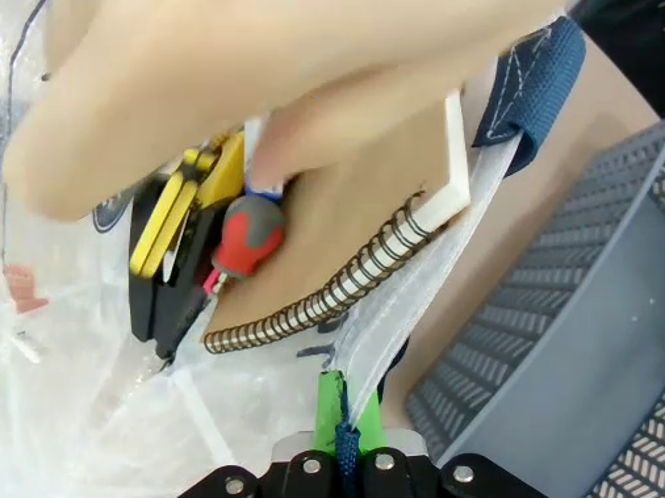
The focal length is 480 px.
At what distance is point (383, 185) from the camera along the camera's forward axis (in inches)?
5.91

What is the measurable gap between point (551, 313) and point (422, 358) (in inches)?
5.00

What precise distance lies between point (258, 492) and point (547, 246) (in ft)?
0.994

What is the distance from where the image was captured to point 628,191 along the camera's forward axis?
26.1 centimetres

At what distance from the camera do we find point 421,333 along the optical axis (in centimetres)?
35.7

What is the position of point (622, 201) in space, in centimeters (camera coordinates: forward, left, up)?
(26.1, -18.4, 3.2)

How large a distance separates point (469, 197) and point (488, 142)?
0.054 ft

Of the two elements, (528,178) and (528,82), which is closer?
(528,82)

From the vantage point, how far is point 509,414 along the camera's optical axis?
14.44 inches

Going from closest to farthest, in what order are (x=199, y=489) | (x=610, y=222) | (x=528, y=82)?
(x=199, y=489), (x=528, y=82), (x=610, y=222)

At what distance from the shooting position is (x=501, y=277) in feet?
1.192

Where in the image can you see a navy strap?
[523, 75]

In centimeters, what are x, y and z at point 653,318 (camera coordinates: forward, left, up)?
(38.2, -31.2, -6.2)

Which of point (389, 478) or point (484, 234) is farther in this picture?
point (484, 234)

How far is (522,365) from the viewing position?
244 mm

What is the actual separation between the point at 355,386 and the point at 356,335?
0.022 meters

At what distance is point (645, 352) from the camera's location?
38.1 cm

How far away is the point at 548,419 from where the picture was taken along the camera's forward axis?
0.371 metres
